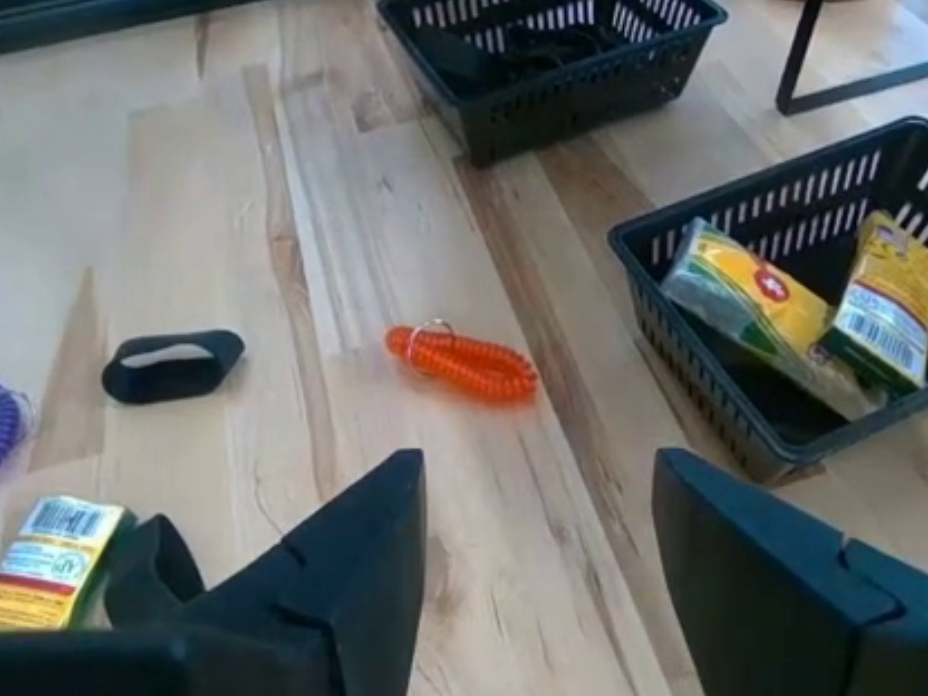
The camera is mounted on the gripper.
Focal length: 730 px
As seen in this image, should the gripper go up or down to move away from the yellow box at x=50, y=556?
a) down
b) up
b
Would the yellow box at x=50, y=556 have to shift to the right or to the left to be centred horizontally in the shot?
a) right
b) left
a
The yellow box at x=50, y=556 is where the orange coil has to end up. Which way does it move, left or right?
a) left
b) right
a
